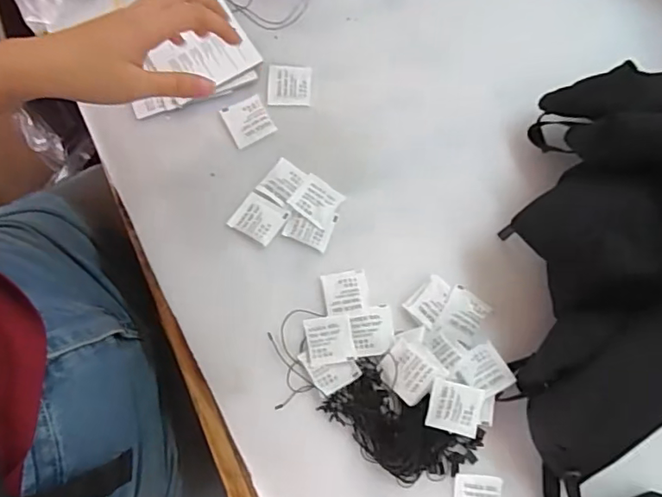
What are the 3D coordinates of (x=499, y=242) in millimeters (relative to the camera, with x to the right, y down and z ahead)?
(152, -4, 504)

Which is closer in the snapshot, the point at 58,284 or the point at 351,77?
the point at 58,284

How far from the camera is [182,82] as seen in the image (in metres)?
0.407

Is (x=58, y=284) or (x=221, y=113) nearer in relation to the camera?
(x=58, y=284)

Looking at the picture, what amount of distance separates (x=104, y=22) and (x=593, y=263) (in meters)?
0.408

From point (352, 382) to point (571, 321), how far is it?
0.182 meters

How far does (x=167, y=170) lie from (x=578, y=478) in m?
0.437

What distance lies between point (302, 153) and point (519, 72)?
0.709 ft

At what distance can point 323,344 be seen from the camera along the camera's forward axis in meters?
0.456

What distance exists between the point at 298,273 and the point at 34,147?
0.453m

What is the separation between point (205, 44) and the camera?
0.505 metres

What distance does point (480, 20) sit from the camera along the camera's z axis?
0.540 meters

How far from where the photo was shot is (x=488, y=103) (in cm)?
52.5

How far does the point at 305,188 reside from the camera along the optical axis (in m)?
0.490

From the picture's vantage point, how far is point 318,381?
45.0 centimetres

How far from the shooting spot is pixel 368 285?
18.90 inches

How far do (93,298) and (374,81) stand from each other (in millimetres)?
326

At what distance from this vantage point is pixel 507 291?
0.488 m

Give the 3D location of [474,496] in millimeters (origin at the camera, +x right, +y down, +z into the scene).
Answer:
(119, 207, 447)

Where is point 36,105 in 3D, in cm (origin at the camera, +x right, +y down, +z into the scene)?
(-38.7, -18.8, 69.0)
